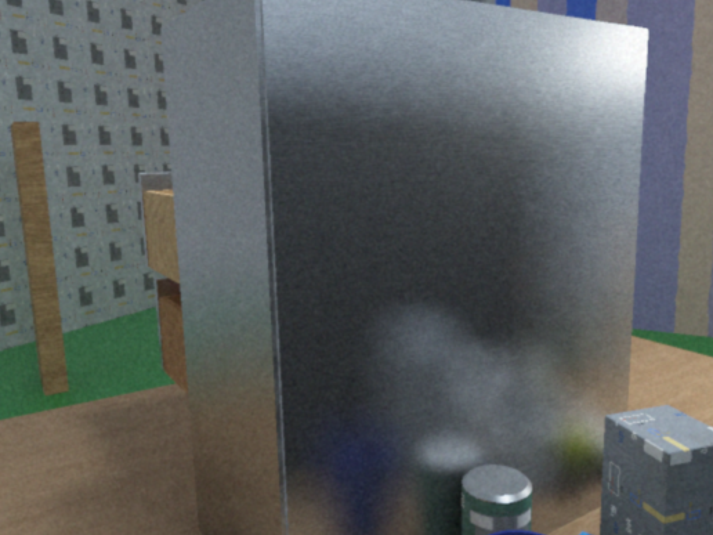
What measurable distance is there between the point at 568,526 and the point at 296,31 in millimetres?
618

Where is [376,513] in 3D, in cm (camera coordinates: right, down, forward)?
(1.8, 22.3, 56.0)

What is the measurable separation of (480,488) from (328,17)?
1.426 feet

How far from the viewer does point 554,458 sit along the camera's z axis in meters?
0.689

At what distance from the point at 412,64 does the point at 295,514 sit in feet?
1.272

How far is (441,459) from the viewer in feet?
1.950

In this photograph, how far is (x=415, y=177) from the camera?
1.742ft

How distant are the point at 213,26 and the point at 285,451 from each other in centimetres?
35.3

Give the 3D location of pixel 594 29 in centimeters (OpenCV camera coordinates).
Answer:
(24.7, -24.7, 62.8)

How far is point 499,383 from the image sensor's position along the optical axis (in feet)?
2.046

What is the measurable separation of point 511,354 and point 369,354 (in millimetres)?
178

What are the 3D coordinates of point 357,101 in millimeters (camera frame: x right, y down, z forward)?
(1, -132, 490)

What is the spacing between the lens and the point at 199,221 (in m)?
0.600

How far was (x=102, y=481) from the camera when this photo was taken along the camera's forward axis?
2.806 feet

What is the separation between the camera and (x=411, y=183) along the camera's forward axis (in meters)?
0.529

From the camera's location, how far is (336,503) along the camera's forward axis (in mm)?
534

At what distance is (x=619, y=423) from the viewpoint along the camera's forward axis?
51.2 cm
